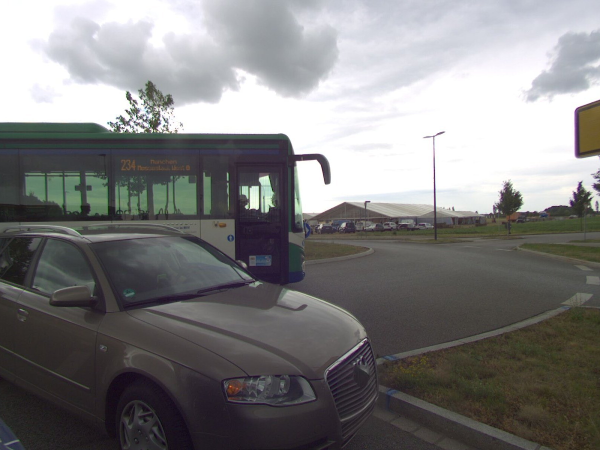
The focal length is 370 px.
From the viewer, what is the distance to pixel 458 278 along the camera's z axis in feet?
30.8

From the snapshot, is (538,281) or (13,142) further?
(538,281)

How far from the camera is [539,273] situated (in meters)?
10.3

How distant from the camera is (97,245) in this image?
270 centimetres

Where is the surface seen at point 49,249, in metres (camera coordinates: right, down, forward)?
(-2.05, 0.19, 2.95)

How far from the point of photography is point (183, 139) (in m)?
6.38

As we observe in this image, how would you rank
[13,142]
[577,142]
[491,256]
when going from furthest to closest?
[491,256] → [13,142] → [577,142]

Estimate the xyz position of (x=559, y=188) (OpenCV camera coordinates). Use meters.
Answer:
(2.34, -0.32, 3.54)

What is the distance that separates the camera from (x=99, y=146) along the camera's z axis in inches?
244

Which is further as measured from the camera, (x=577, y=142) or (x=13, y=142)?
(x=13, y=142)

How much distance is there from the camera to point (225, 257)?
3509 millimetres

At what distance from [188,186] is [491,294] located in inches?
236

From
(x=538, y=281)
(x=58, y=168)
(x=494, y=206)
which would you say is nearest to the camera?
(x=58, y=168)

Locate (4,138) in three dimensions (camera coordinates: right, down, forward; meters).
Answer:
(-5.03, -1.42, 6.07)

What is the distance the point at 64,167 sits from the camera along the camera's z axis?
26.9ft

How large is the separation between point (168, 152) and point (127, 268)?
9.40ft

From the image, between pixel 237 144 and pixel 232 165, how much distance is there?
0.37m

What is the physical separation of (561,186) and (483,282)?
5876mm

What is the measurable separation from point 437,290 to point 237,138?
16.3 ft

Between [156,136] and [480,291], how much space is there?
6.80 meters

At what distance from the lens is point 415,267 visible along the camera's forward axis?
1188 cm

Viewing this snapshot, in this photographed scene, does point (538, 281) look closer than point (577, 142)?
No

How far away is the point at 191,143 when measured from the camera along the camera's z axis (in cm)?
646
